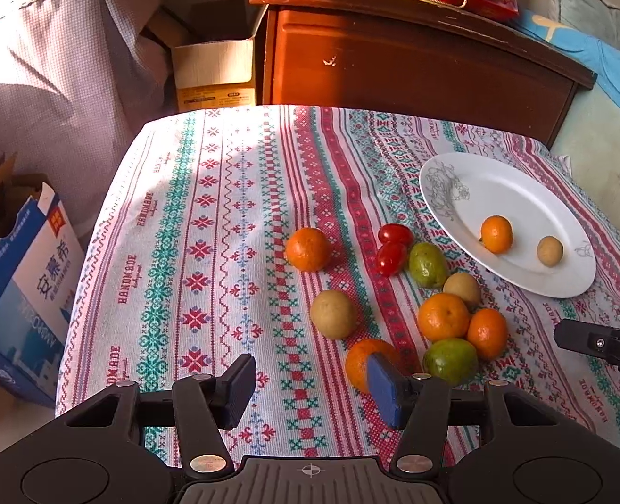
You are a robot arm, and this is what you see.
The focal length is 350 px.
Q1. Is point (194, 413) or is point (444, 150) the farther one from the camera?
A) point (194, 413)
B) point (444, 150)
A1. B

Q2. Is point (525, 205) or is point (520, 303) the farther one from the camera?
A) point (520, 303)
B) point (525, 205)
A2. B

Q3. Is point (462, 251) or is point (408, 16) the farther one from the camera?
A) point (408, 16)
B) point (462, 251)
A3. A

Q4. Calculate the distance from point (194, 413) to point (444, 150).
A) 81.4 cm
B) 39.5 cm
C) 9.3 cm
D) 19.1 cm
A4. B

